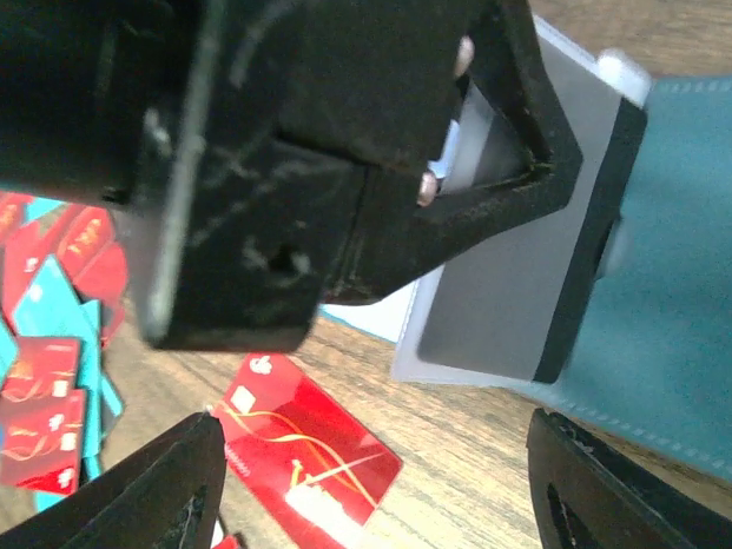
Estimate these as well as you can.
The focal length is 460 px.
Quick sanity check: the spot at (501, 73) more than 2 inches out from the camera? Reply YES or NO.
YES.
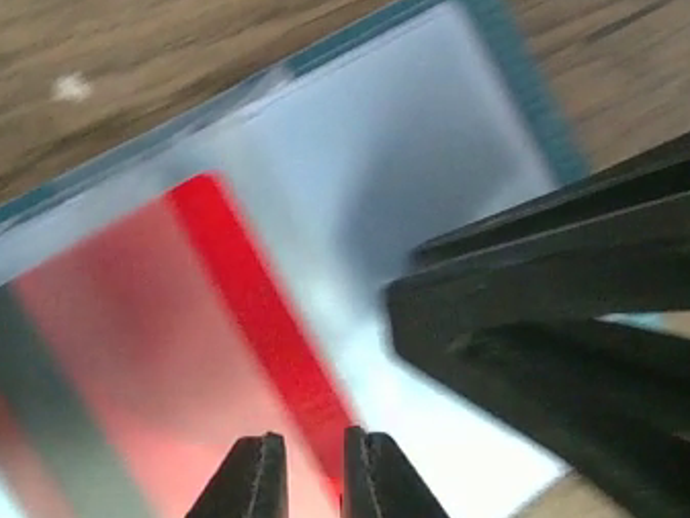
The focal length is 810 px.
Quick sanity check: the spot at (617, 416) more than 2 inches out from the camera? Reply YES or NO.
YES.
